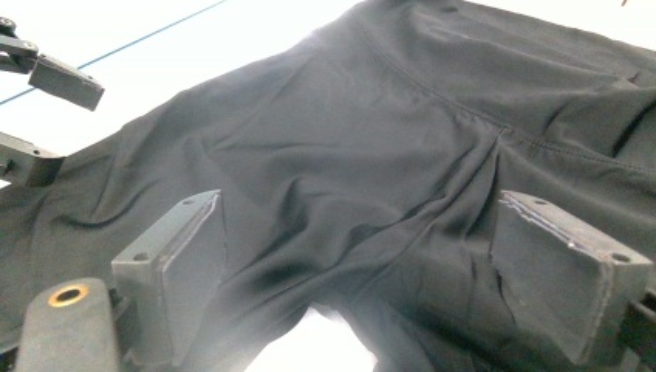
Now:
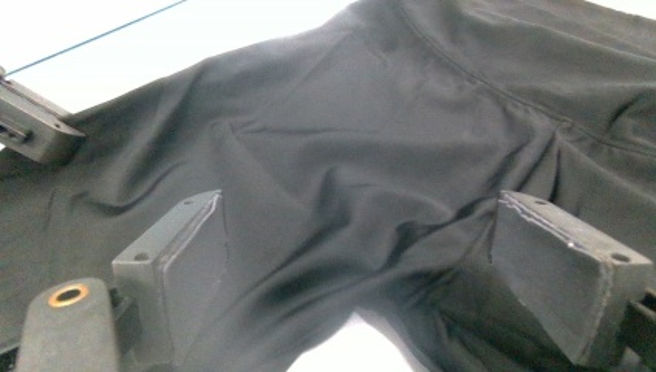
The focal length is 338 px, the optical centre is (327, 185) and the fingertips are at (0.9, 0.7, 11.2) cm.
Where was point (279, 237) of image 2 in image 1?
[245, 243]
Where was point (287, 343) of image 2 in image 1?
[251, 336]
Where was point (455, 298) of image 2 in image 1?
[394, 288]
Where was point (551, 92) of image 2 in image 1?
[495, 101]
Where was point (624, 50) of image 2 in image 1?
[558, 61]
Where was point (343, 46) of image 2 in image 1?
[308, 67]
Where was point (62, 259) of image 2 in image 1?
[45, 275]
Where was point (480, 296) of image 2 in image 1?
[414, 286]
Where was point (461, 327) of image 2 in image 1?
[402, 314]
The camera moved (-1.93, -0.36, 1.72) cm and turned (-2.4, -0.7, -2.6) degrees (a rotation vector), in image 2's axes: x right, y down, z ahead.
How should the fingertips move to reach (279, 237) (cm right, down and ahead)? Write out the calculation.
Match in image 1: (245, 243)
Lens distortion: small
Without the rotation = (245, 243) rotated by (2.4, 0.7, 2.6) degrees = (248, 225)
Disparity in x = 248 - 279 = -31 px
Pixels from centre = 248 - 327 = -79 px
Depth = (focal length * move right - pixels from centre * move ahead) / disparity = (338 * (-1.93) - (-79) * 1.72) / (-31) = (-652.34 - (-135.88)) / (-31) = -516.46 / (-31) = 16.7 cm
Right of the camera = (x - centre x) * depth / focal length = (279 - 327) * 16.7 / 338 = -2.4 cm
Down from the camera = (y - centre y) * depth / focal length = (237 - 185) * 16.7 / 338 = 2.6 cm
From the fingertips = (right, down, depth) - fingertips = (-2.4, 2.6, 16.7) - (0.9, 0.7, 11.2) = (-3.3, 1.9, 5.5) cm
Between the fingers? no
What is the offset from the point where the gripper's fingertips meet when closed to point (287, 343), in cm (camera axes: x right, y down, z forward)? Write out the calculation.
Match in image 1: (251, 336)
Lens distortion: small
Without the rotation = (251, 336) rotated by (2.4, 0.7, 2.6) degrees = (250, 316)
Disparity in x = 250 - 287 = -37 px
Pixels from centre = 250 - 327 = -77 px
Depth = (focal length * move right - pixels from centre * move ahead) / disparity = (338 * (-1.93) - (-77) * 1.72) / (-37) = (-652.34 - (-132.44)) / (-37) = -519.9 / (-37) = 14.1 cm
Right of the camera = (x - centre x) * depth / focal length = (287 - 327) * 14.1 / 338 = -1.7 cm
Down from the camera = (y - centre y) * depth / focal length = (343 - 185) * 14.1 / 338 = 6.6 cm
From the fingertips = (right, down, depth) - fingertips = (-1.7, 6.6, 14.1) - (0.9, 0.7, 11.2) = (-2.6, 5.9, 2.9) cm
Between the fingers? no
